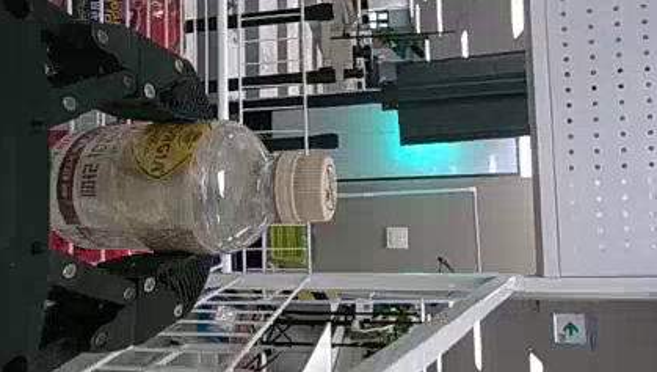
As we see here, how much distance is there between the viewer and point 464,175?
193.8 centimetres

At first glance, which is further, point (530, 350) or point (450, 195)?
point (530, 350)

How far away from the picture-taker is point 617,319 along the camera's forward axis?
2353mm

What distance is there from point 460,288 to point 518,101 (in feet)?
3.64

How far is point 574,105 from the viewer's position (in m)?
0.34

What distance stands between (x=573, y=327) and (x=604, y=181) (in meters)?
2.81

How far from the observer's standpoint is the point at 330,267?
200.8 centimetres

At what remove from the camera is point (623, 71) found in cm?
33.4

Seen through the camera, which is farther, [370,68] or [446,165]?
[370,68]

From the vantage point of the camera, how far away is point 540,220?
34.1 cm

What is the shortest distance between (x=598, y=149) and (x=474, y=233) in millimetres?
1666

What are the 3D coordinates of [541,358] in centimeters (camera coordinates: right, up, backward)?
(162.8, -131.7, -254.7)

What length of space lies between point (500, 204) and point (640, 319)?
150.2cm

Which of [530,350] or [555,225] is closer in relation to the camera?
[555,225]

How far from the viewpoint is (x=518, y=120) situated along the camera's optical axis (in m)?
1.24

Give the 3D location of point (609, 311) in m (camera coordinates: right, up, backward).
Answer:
(2.006, -0.897, -2.375)

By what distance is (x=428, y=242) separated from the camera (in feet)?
6.28
